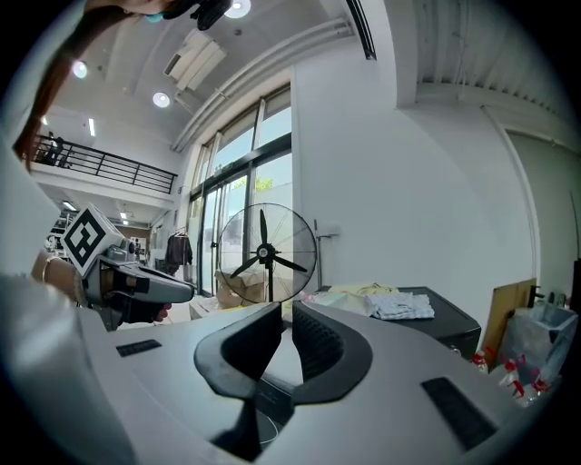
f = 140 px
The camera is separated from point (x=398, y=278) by 77.2 cm.
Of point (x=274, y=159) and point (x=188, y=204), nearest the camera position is point (x=274, y=159).
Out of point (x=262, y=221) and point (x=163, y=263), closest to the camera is point (x=262, y=221).
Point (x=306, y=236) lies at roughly 101.8 cm from the camera.
